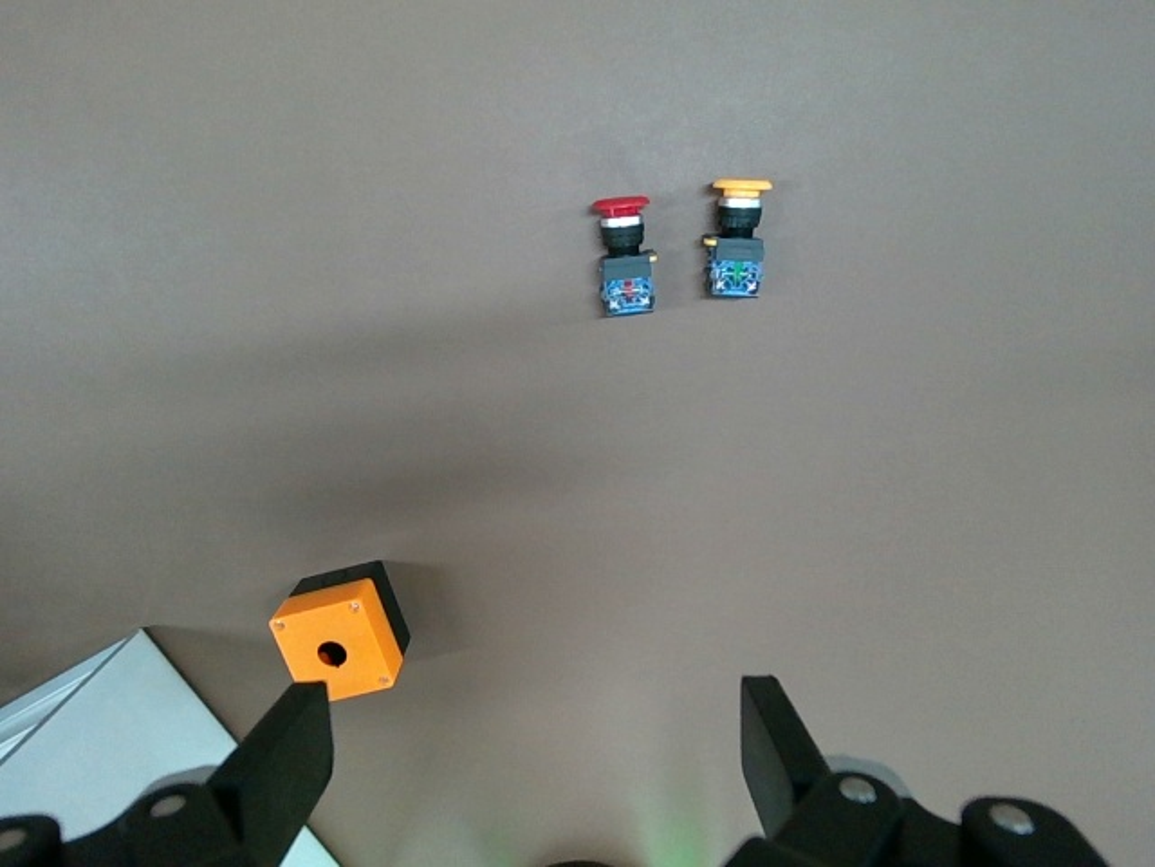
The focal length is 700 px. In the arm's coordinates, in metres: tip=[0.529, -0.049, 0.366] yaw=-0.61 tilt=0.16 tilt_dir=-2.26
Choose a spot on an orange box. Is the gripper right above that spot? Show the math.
Orange box: pixel (338, 631)
Spot straight below the gripper: (567, 380)
Offset right in the picture: about -0.170 m
Offset up in the picture: about -0.171 m
Picture right, in the arm's axes = (cos(yaw), sin(yaw)) = (cos(-0.61), sin(-0.61)) = (0.820, -0.573)
Picture up, in the arm's axes = (-sin(yaw), cos(yaw)) = (0.573, 0.820)
Move = offset right * picture right + offset up * picture up = -0.170 * (0.820, -0.573) + (-0.171) * (0.573, 0.820) = (-0.237, -0.043) m
New position = tip + move = (0.529, -0.049) + (-0.237, -0.043) = (0.292, -0.092) m
Distance to move = sqrt((-0.237)^2 + (-0.043)^2) = 0.241 m
Lined up (within 0.02 m)? 0.241 >= 0.02, so no
